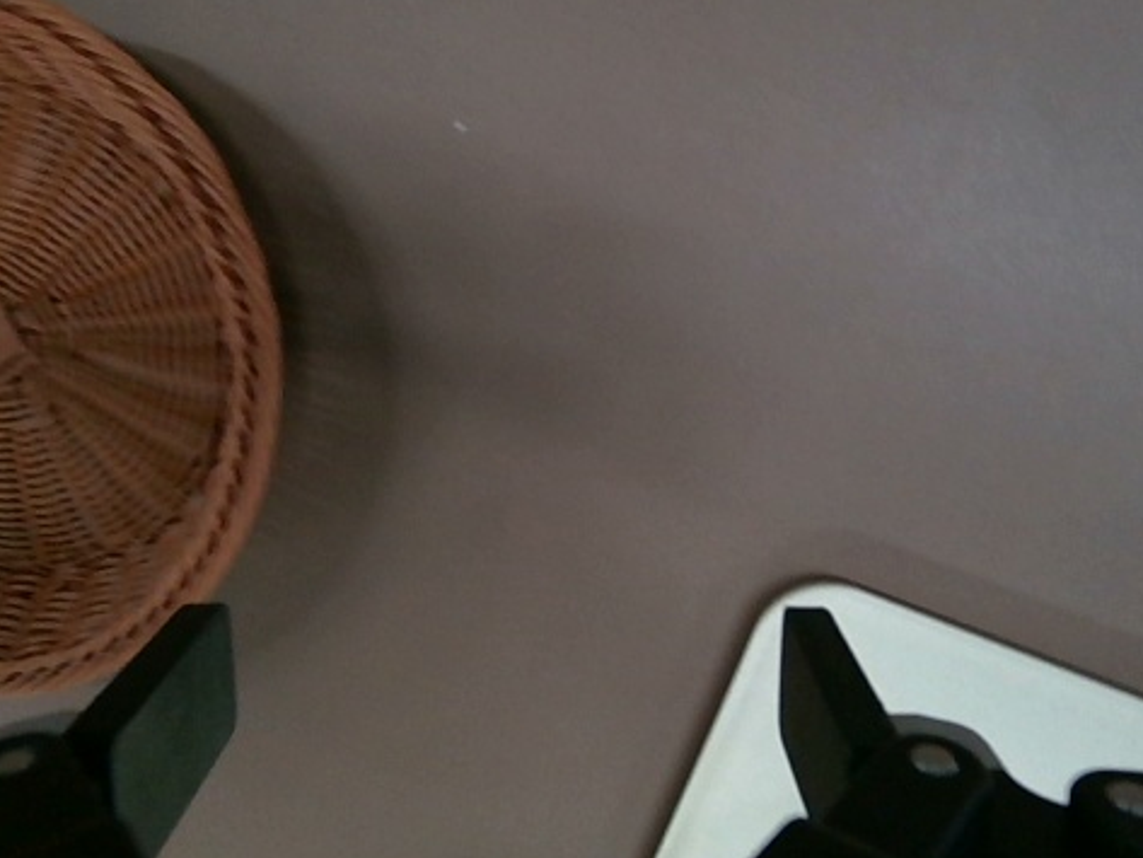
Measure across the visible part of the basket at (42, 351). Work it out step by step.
Actual span ≈ 27.2 cm
Edges: (42, 1), (42, 687)
Span in the image = 687 − 1 = 686 px
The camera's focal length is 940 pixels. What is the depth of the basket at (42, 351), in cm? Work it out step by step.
Depth = focal length × actual span / span in the image = 940 × 27.2 / 686 = 37.3 cm
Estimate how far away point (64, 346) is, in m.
0.402
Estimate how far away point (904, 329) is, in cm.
37.2
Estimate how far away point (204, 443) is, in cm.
40.2
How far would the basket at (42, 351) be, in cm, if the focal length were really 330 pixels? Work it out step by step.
Depth = focal length × actual span / span in the image = 330 × 27.2 / 686 = 13.1 cm
